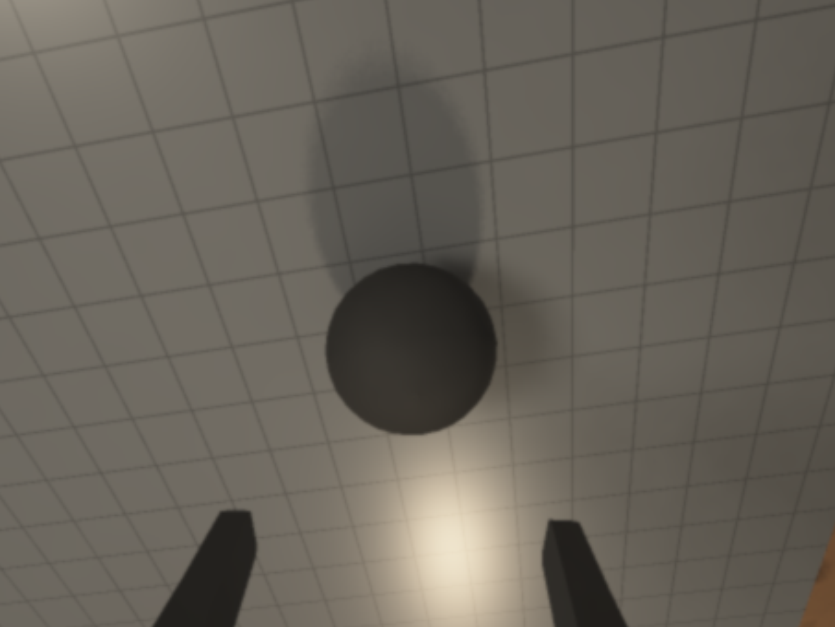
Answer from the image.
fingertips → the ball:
5.9 cm
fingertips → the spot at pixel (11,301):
17.8 cm
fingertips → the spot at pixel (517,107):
13.4 cm
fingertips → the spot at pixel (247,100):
13.7 cm
